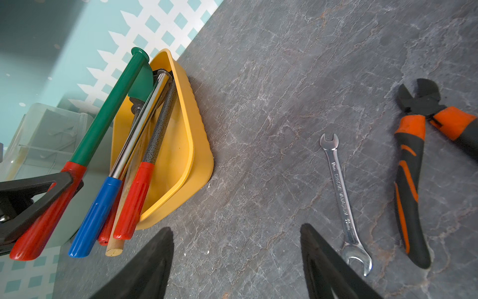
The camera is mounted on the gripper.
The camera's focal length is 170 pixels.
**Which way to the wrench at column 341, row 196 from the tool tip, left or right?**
The answer is right.

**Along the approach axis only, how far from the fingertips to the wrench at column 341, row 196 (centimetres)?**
Approx. 7.9 centimetres.

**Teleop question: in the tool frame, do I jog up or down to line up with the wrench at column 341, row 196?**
Move down.

